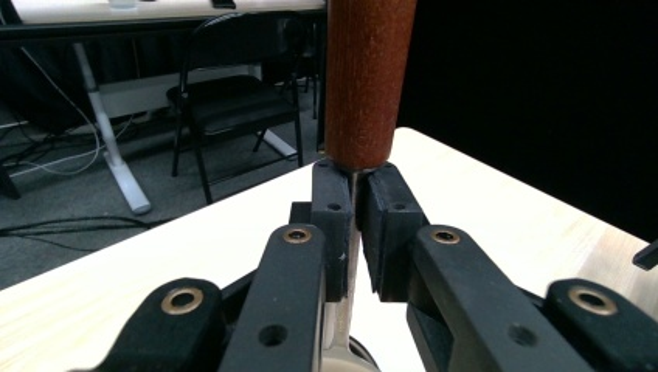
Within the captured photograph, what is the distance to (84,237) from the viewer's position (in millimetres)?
1310

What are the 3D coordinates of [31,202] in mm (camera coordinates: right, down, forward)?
(-1289, 69, 1449)

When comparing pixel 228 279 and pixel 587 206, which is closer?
pixel 228 279

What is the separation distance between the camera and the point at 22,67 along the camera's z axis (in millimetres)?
1608

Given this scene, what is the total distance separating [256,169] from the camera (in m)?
1.756

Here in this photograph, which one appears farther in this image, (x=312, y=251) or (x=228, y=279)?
(x=228, y=279)

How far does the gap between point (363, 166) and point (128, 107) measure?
5.919ft

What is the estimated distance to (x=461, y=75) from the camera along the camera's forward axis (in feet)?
3.900

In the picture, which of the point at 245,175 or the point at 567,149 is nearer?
the point at 567,149

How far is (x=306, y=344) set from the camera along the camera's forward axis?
0.049 meters

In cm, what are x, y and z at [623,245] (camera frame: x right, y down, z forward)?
(44.9, 9.1, 51.0)

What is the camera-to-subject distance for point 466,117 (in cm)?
122.3

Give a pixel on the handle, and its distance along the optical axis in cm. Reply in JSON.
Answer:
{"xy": [370, 76], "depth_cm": 8.4}

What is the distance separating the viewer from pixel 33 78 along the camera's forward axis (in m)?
1.652

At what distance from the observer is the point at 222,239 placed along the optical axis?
45.3 centimetres

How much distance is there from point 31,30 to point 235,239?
0.886 m

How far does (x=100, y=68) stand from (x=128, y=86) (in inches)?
8.69

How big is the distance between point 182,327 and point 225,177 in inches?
66.65
